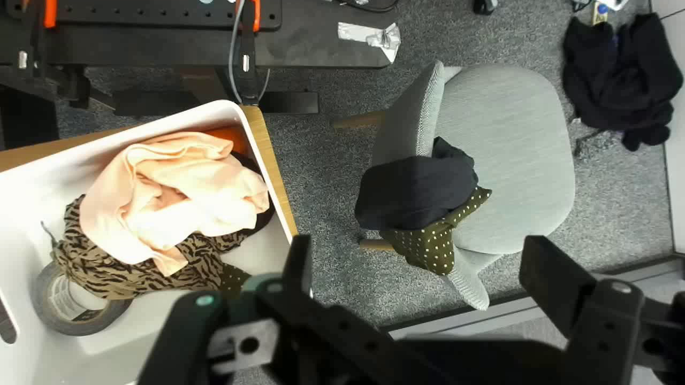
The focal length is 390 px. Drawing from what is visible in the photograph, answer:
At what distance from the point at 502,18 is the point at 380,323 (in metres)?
1.189

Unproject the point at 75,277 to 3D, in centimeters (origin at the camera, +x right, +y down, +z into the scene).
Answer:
(-37.4, 11.5, 54.5)

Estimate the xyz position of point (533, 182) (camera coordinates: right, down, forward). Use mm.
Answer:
(451, -29, 942)

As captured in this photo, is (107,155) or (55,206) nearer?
(107,155)

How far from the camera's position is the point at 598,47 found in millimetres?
1438

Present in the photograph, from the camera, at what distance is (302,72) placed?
129.4cm

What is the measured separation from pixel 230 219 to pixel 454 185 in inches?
12.13

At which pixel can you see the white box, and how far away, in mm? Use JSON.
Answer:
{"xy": [31, 200], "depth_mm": 559}

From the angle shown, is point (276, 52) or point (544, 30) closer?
point (276, 52)

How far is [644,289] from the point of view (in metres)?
1.562

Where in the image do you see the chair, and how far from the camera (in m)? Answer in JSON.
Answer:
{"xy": [514, 155], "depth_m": 0.929}

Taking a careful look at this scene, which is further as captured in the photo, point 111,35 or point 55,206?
point 55,206

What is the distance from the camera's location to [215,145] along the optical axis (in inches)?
20.44

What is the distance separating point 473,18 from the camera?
4.628 ft

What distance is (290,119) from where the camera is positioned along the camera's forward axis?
1.294m

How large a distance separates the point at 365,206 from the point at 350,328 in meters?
0.584

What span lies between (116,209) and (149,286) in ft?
0.505

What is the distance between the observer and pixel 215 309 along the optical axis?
10.3 cm

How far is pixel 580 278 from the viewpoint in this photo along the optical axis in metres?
0.126
